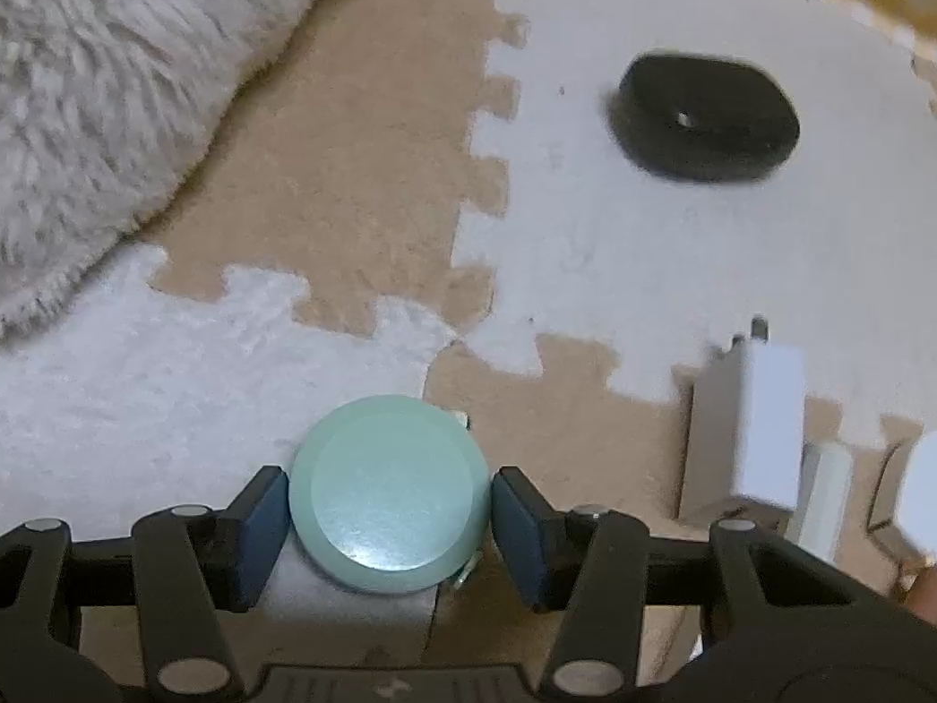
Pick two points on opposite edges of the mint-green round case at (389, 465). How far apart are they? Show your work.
True size: about 5.0 cm
Opposite edges: (389, 395), (389, 595)
Apparent size = 595 - 395 = 200 px
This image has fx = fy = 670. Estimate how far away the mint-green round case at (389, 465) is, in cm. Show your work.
Distance = focal length * true size / apparent size = 670 * 5.0 / 200 = 16.8 cm
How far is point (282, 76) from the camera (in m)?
0.244
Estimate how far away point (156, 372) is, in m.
0.185
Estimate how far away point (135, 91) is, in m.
0.160
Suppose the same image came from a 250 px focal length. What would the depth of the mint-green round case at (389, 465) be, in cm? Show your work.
Distance = focal length * true size / apparent size = 250 * 5.0 / 200 = 6.2 cm
